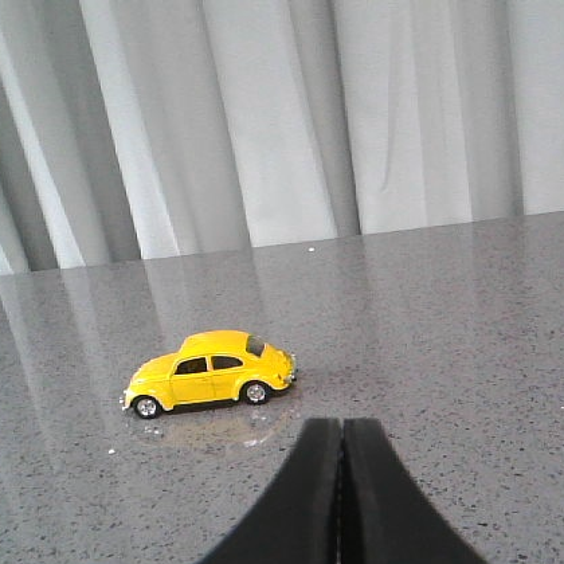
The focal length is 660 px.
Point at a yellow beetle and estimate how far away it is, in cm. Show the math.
Position in the image: (218, 365)
Opposite edges: (131, 381), (295, 359)
Apparent size = sqrt((295 - 131)**2 + (381 - 359)**2) = 165 px
Actual size ~ 10.3 cm
Depth = focal length * actual size / apparent size = 660 * 10.3 / 165 = 41.2 cm
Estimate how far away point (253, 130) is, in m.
0.737
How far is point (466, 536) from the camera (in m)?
0.282
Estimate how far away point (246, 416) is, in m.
0.401
